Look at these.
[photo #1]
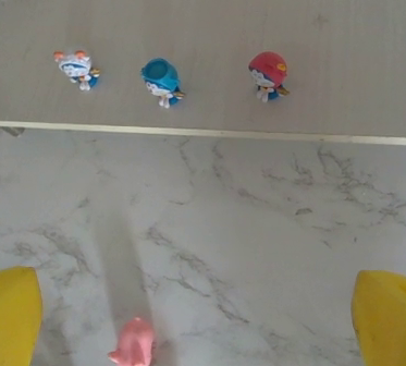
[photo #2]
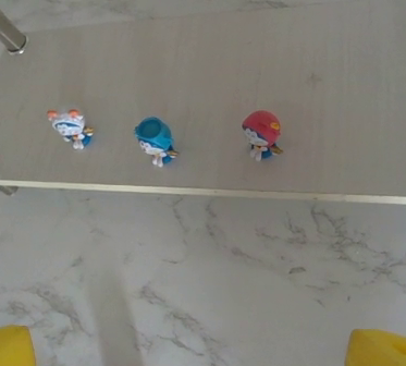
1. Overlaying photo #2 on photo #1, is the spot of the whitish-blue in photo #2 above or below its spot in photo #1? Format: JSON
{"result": "below"}
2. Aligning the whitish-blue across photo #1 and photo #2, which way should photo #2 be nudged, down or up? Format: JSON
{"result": "up"}
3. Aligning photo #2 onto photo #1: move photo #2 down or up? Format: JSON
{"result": "up"}
